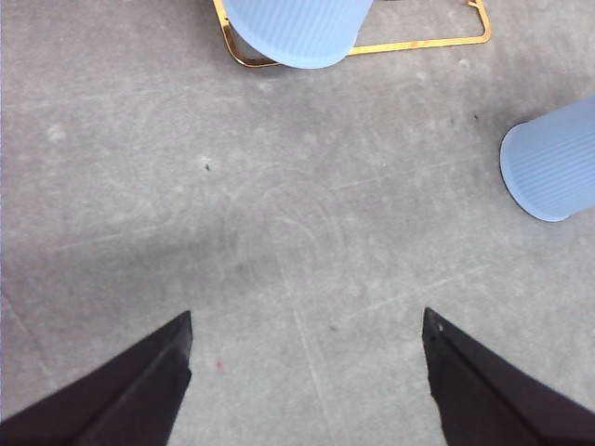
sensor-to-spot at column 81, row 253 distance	0.22 meters.
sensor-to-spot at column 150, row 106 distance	0.25 meters.
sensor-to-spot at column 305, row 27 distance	0.22 meters.
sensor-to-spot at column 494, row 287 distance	0.30 meters.
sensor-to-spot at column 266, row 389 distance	0.23 meters.
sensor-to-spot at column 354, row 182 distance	0.29 meters.
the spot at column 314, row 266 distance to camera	0.26 meters.
